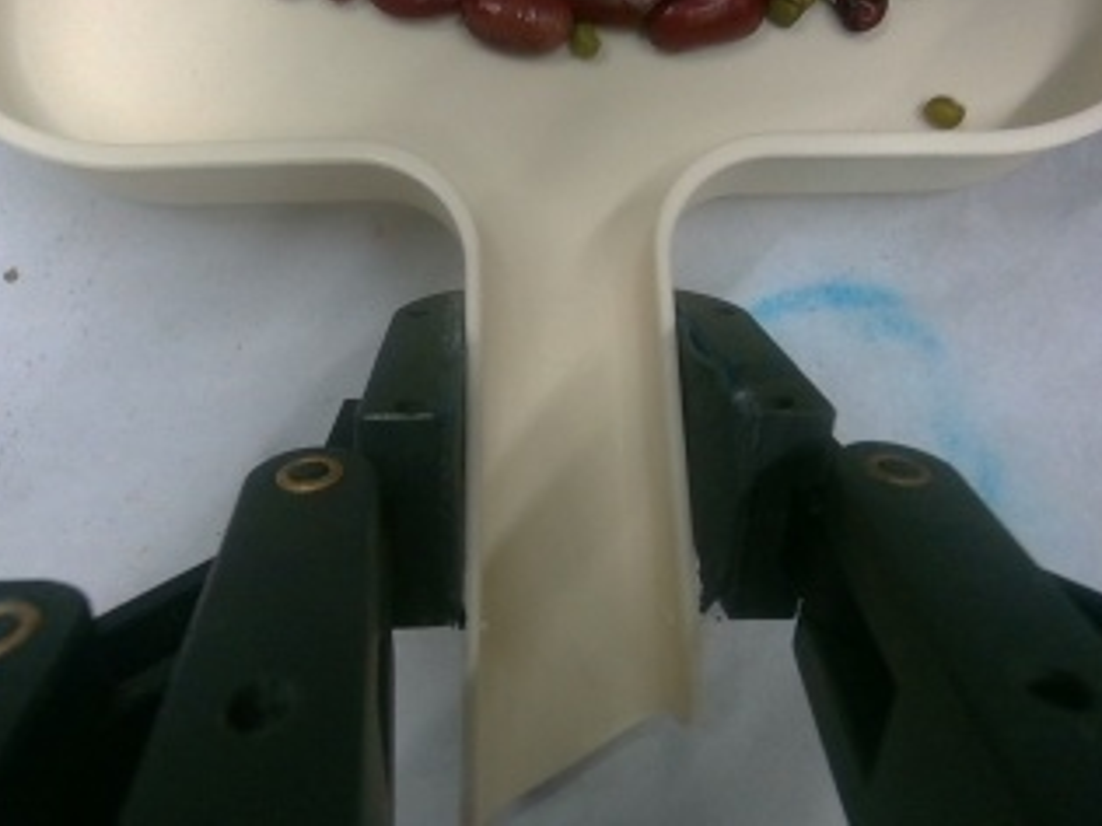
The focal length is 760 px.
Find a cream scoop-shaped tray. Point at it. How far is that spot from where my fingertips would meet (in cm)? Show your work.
Where the fingertips would meet: pixel (558, 373), depth ≈ 10.8 cm
Cream scoop-shaped tray: pixel (201, 92), depth ≈ 10.9 cm
Forward = object depth − fingertip depth = 10.9 − 10.8 = 0.1 cm
Right of the fingertips ≈ -5.1 cm
Down from the fingertips ≈ -4.1 cm
Straight-line distance = √(forward² + right² + down²) = √(0.1² + (-5.1)² + (-4.1)²) = 6.5 cm
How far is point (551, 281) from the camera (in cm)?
10.3
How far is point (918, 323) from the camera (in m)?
0.115
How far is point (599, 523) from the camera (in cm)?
9.6
